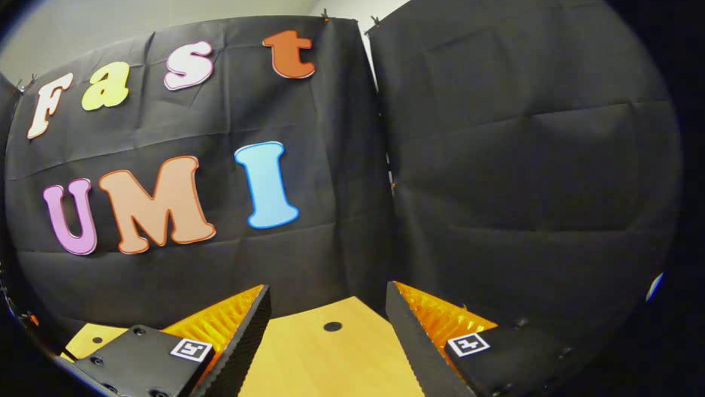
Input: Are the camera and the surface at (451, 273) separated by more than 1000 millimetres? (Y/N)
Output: N
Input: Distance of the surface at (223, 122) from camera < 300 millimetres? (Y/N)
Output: N
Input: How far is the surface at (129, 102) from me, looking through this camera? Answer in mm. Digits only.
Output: 501
